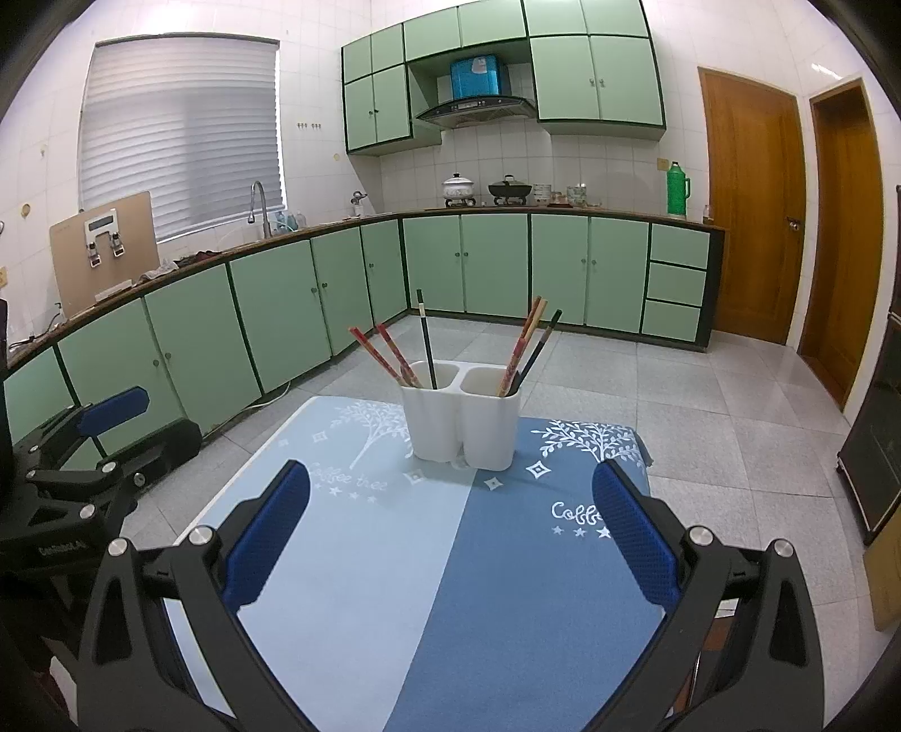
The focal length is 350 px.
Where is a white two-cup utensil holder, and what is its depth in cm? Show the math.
Pixel: (449, 418)
Opposite edges: (404, 408), (517, 420)
Size in pixels = sqrt((517 - 404)^2 + (420 - 408)^2) = 114 px
Actual size ≈ 14.2 cm
Distance = focal length * actual size / size in pixels = 350 * 14.2 / 114 = 43.6 cm
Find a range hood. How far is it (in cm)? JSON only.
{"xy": [471, 110], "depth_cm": 180.8}
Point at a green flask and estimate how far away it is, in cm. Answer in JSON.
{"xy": [677, 184], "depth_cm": 143.7}
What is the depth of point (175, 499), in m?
0.982
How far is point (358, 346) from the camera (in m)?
2.136
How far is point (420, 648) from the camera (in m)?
0.235
